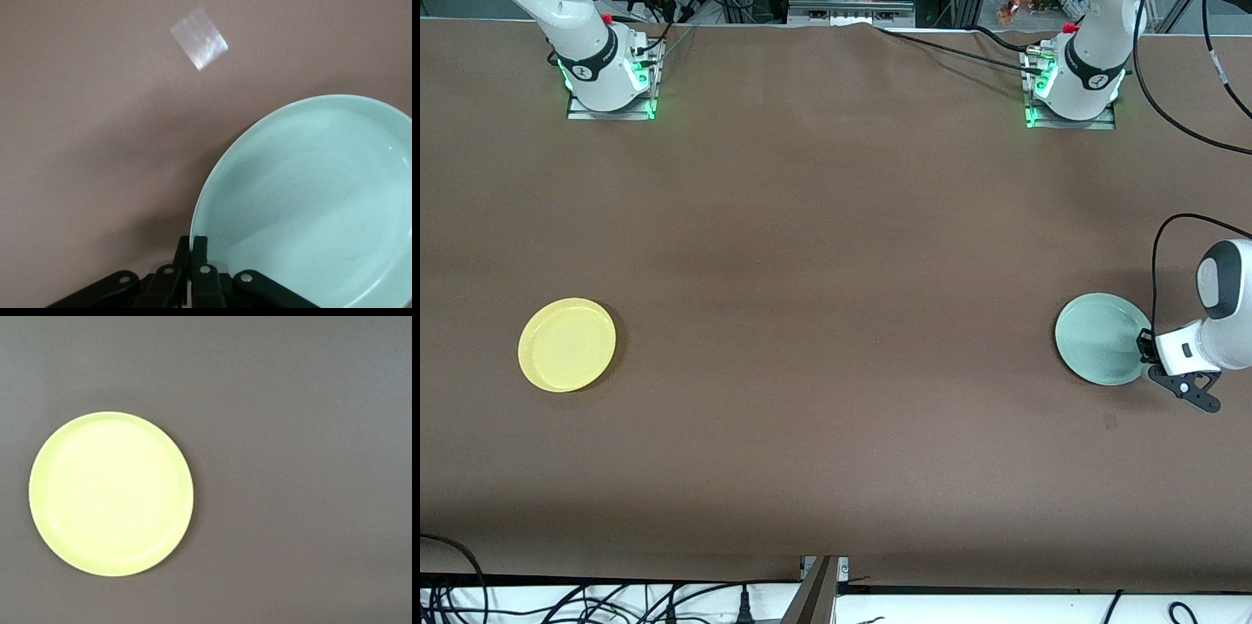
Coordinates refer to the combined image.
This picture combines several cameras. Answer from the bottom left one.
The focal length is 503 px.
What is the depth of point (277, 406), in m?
0.558
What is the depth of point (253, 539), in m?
0.587
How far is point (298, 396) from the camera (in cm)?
55.5
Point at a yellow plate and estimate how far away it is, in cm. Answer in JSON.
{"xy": [110, 495], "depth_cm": 57.7}
